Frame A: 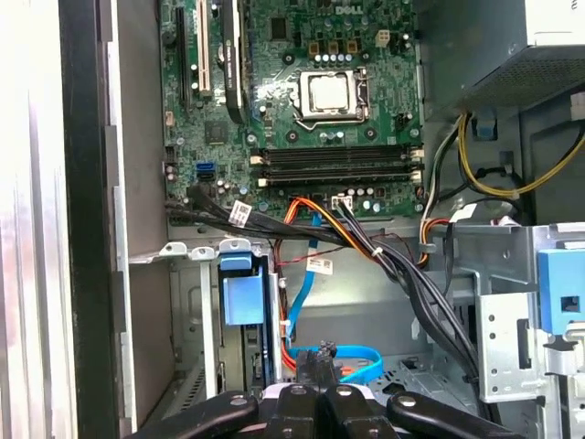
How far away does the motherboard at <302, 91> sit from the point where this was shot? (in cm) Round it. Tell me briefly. Estimated at 34 cm.
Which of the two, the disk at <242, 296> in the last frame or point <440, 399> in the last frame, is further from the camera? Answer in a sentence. Point <440, 399> in the last frame is the farther one.
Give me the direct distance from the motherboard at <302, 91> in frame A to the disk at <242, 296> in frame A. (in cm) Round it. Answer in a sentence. That's roughly 22 cm.
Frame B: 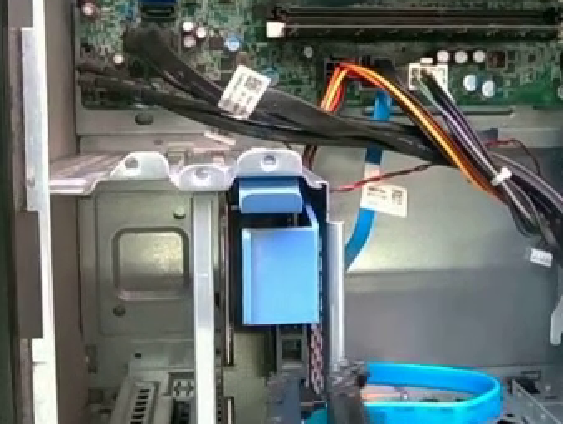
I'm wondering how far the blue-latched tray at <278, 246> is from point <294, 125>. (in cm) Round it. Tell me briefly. Looks like 9 cm.
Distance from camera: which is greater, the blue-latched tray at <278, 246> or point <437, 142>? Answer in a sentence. My answer is point <437, 142>.
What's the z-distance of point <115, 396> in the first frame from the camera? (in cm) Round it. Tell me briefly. Around 18 cm.
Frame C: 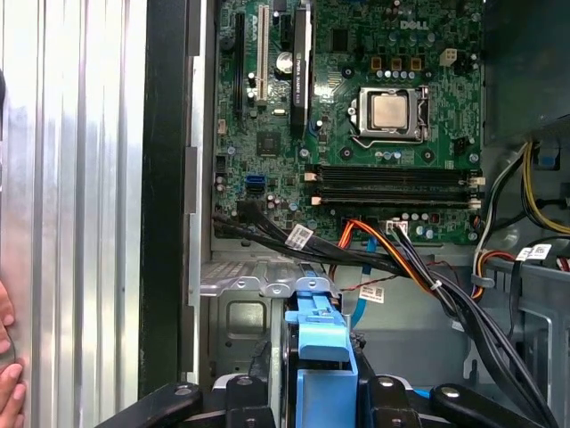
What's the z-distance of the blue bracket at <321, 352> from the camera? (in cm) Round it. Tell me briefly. Somewhere near 12 cm.
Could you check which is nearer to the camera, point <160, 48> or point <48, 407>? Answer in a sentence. The closer one is point <160, 48>.
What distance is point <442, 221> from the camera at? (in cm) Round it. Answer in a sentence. It's 32 cm away.
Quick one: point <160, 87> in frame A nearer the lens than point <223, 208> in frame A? no
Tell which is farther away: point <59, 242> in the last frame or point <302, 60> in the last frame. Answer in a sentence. The farther one is point <59, 242> in the last frame.
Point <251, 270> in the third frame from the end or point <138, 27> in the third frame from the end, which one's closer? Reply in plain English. Point <251, 270> in the third frame from the end, it seems.
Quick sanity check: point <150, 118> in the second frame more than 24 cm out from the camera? yes
